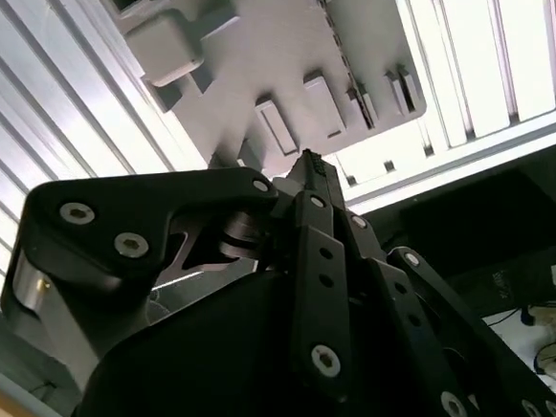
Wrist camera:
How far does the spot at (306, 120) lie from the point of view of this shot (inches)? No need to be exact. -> Roughly 13 inches from the viewpoint.
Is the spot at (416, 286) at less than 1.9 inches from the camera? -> No
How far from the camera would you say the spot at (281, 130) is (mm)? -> The camera is 339 millimeters from the spot at (281, 130).
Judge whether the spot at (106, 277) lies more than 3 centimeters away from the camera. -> Yes
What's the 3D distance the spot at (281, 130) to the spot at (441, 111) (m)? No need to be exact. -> I get 0.15 meters.
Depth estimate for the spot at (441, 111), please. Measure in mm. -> Maybe 337 millimeters.
